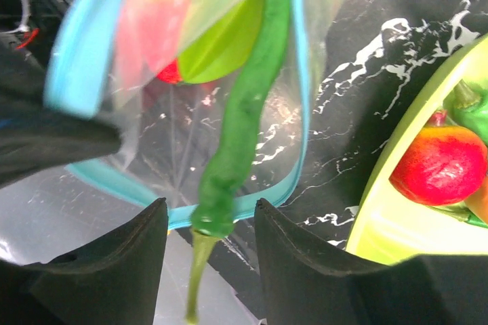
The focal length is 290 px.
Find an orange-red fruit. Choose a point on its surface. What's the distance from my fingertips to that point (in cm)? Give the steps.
Where the fingertips would meet: pixel (210, 203), depth: about 14.9 cm
Orange-red fruit: pixel (438, 175), depth: about 23.9 cm
Forward = object depth - fingertip depth = 23.9 - 14.9 = 9.0 cm
Right of the fingertips: about 18.6 cm
Down from the fingertips: about -1.1 cm
Straight-line distance = sqrt(forward^2 + right^2 + down^2) = sqrt(9.0^2 + 18.6^2 + (-1.1)^2) = 20.7 cm
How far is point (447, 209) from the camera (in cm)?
31.3
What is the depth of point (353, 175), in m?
0.331
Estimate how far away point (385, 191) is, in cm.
32.4
